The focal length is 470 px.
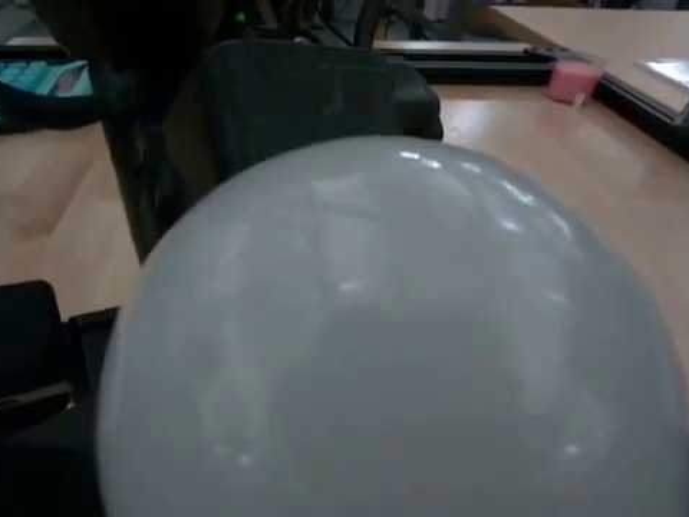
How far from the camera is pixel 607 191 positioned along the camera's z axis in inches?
14.84

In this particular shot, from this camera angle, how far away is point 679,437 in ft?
0.185

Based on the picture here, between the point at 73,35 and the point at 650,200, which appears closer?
the point at 73,35

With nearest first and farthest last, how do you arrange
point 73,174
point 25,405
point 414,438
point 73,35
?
point 414,438 → point 25,405 → point 73,35 → point 73,174

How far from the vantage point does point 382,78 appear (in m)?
0.105

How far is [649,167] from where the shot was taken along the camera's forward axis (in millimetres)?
414

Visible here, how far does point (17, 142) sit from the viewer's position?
38.1cm

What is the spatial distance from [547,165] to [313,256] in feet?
1.310

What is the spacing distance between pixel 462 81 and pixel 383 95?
0.491m

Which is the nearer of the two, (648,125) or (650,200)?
(650,200)

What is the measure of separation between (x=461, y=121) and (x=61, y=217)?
363 millimetres

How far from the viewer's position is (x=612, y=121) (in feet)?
1.608

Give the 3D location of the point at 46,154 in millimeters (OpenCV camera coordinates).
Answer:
(-245, -86, 369)

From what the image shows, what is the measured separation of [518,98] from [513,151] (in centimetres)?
13.8

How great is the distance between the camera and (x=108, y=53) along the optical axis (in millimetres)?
141

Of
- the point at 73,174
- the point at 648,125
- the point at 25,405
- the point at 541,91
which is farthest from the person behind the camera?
the point at 541,91

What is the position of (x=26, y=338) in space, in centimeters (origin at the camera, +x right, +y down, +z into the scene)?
(-7.3, 1.8, 10.2)

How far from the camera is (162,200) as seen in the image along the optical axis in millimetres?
126

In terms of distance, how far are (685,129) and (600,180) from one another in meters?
0.109

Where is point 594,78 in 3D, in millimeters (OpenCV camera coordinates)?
(263, -190, 509)

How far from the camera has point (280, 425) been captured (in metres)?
0.050

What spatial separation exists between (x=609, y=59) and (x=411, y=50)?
0.290 metres
